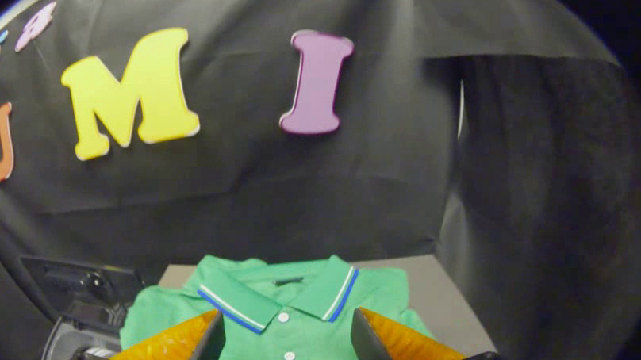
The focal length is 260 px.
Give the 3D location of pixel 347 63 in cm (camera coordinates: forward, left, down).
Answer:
(52.7, -6.7, -31.0)

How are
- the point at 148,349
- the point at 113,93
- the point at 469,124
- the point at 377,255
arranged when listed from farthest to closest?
the point at 377,255 > the point at 469,124 > the point at 113,93 > the point at 148,349

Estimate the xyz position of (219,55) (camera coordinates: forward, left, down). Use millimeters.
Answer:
(457, 203, -320)

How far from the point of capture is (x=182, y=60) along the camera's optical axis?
43.6 cm

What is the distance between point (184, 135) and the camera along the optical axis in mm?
510

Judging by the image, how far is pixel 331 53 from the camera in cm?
50.8

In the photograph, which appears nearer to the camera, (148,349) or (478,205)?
(148,349)

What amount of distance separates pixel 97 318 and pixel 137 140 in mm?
473

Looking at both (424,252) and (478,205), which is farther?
(424,252)

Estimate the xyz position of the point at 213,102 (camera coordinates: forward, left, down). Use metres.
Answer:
(0.499, 0.225, -0.201)

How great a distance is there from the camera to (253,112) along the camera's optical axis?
0.533 metres

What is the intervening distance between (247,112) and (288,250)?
0.414 m

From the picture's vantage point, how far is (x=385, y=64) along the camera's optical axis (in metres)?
0.527

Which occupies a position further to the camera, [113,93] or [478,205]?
[478,205]

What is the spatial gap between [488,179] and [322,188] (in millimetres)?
410

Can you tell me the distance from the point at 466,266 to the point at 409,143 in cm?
40.3

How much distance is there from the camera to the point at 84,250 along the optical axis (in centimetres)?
49.9

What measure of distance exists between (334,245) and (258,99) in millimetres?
462

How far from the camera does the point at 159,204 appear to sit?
1.793 ft

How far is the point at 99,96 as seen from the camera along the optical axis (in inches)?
15.59

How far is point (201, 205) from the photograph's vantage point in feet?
1.900

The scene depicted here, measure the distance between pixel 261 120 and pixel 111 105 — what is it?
14.57 inches

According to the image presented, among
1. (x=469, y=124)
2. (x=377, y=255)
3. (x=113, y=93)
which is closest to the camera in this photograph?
(x=113, y=93)
